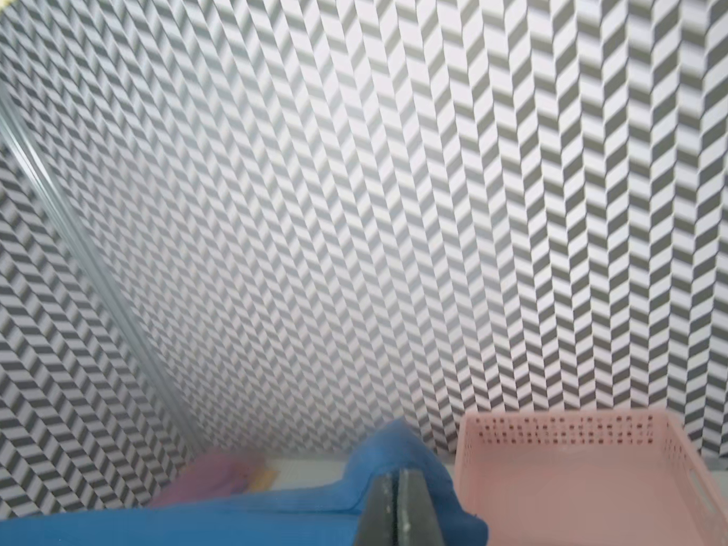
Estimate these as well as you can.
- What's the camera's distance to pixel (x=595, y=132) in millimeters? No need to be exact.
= 401
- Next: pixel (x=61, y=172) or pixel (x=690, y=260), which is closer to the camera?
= pixel (x=690, y=260)
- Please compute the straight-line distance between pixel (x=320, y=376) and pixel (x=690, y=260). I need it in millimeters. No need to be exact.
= 572
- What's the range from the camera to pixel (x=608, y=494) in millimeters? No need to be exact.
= 531
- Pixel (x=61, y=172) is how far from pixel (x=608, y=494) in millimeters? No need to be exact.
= 1025
